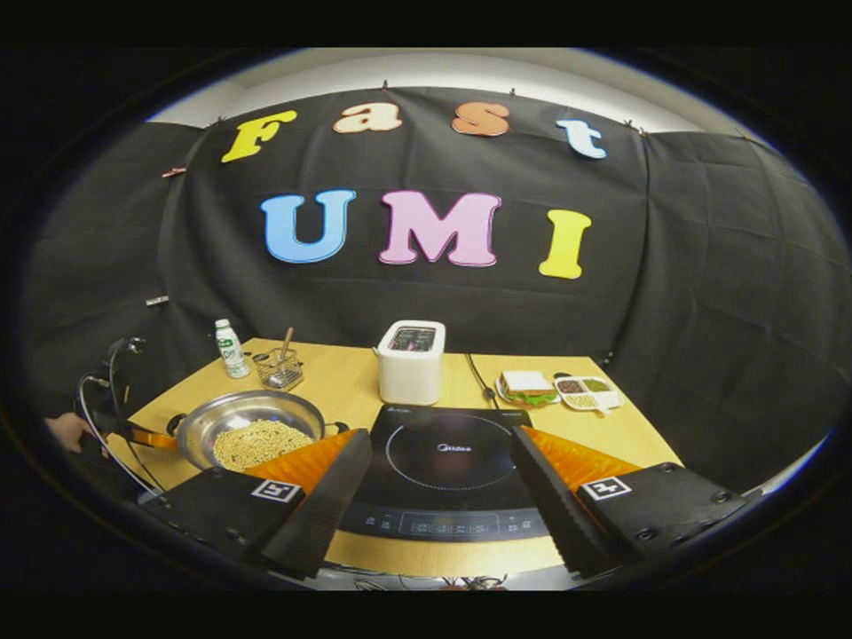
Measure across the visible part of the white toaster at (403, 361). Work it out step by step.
Actual span ≈ 11.9 cm
Edge pixels: (378, 359), (441, 364)
Apparent span = √((441 - 378)² + (364 - 359)²) = 63 px
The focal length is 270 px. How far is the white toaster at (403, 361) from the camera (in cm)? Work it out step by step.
Depth = focal length · actual span / apparent span = 270 · 11.9 / 63 = 51.0 cm
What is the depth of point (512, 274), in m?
0.83
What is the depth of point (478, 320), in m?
0.91
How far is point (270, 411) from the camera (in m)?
0.42
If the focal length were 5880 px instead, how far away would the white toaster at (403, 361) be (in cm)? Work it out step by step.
Depth = focal length · actual span / apparent span = 5880 · 11.9 / 63 = 1110.7 cm
